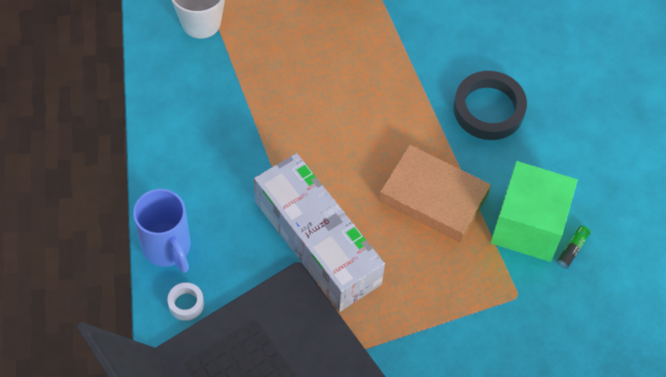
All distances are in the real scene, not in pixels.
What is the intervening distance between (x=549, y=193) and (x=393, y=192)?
215mm

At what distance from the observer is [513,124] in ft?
6.030

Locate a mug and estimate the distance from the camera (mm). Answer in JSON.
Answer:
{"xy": [162, 218], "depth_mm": 1758}

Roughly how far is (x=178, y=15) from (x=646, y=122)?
71.0 cm

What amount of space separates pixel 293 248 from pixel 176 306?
180 millimetres

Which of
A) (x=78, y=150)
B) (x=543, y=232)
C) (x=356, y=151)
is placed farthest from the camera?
(x=78, y=150)

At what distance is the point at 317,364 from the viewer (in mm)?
1670

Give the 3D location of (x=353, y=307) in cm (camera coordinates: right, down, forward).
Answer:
(2.8, 16.1, 172.1)

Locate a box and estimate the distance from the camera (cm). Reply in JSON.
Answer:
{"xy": [318, 232], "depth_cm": 169.4}

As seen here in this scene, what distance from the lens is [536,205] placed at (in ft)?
5.595

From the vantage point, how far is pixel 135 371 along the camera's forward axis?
152.3 cm

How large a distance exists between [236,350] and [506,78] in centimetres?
57.5

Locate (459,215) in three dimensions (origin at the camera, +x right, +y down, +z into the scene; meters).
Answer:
(0.175, 0.037, 1.757)

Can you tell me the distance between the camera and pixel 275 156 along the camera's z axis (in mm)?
1827

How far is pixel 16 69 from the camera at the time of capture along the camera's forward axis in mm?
2936

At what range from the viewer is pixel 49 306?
2.662 metres

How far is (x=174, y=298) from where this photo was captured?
1.710 m

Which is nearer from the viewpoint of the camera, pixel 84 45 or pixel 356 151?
pixel 356 151

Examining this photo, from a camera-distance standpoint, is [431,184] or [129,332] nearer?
[431,184]
